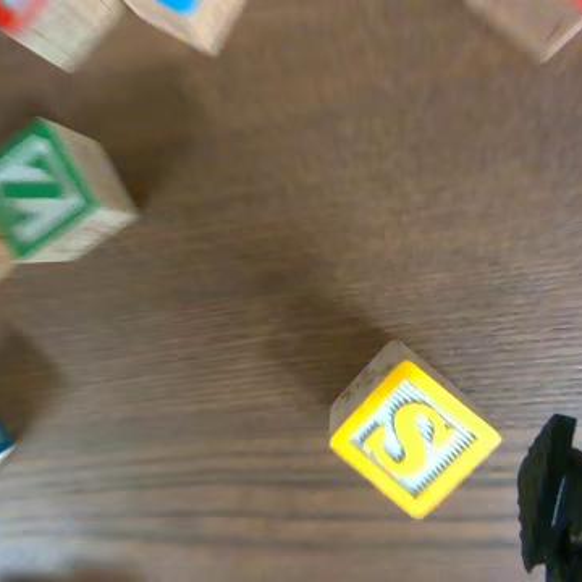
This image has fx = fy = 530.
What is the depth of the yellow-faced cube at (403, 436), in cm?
13.5
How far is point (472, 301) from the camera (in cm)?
15.5
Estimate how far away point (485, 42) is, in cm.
14.9
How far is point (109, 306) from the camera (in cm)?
17.9
